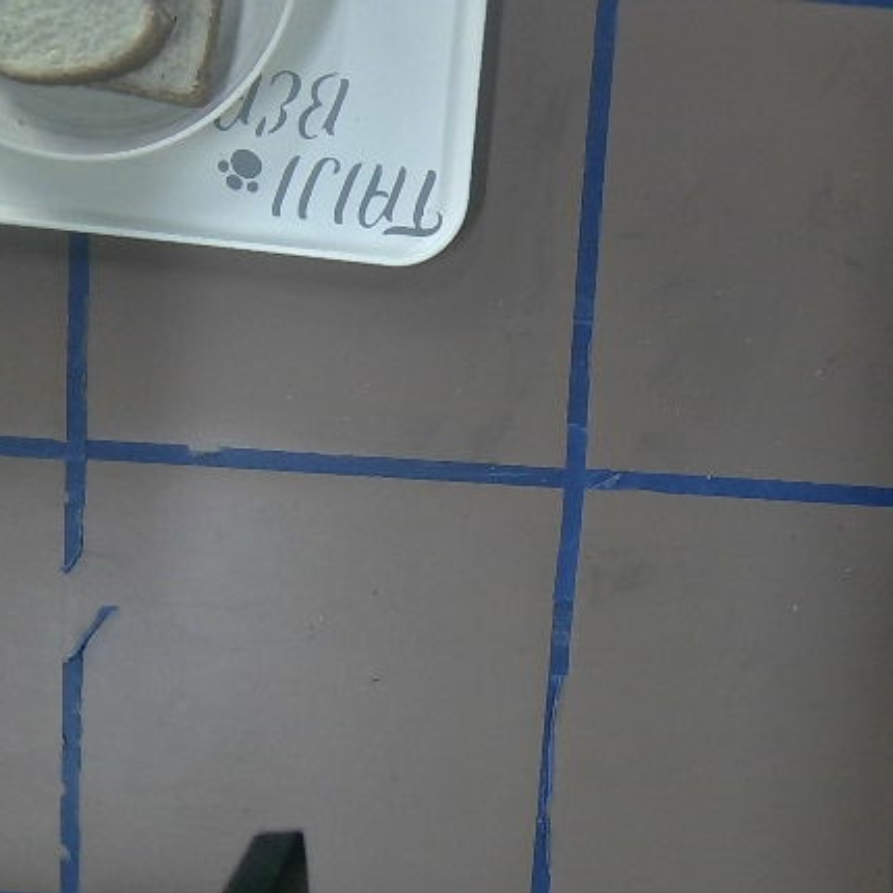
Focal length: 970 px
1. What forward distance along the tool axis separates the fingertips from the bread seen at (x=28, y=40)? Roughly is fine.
28 cm
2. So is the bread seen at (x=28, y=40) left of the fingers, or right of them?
left
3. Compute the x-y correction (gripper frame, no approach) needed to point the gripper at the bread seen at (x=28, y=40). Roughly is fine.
23 cm left, 23 cm up
